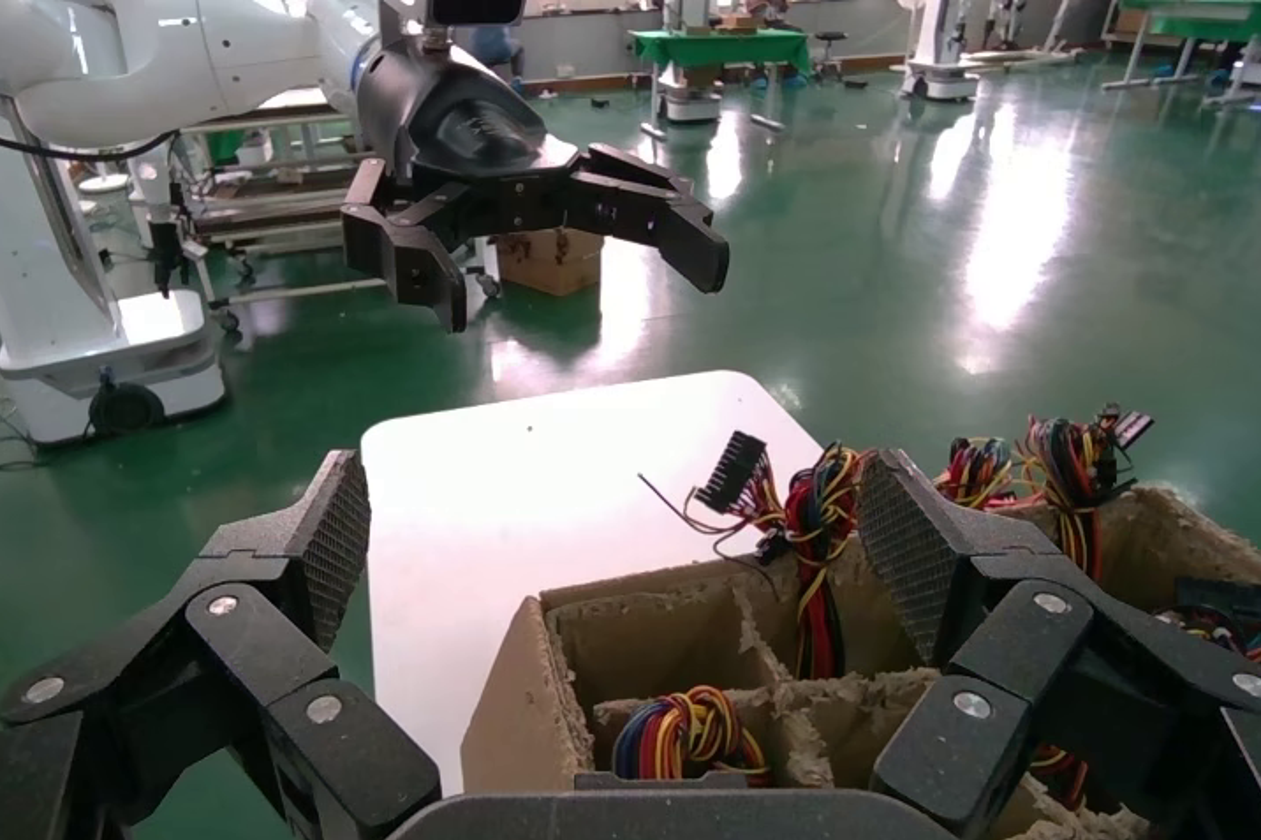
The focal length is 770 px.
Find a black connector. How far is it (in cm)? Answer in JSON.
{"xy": [742, 456], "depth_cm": 45.7}
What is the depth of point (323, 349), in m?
2.765
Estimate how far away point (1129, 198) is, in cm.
402.8
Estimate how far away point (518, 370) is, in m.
2.620
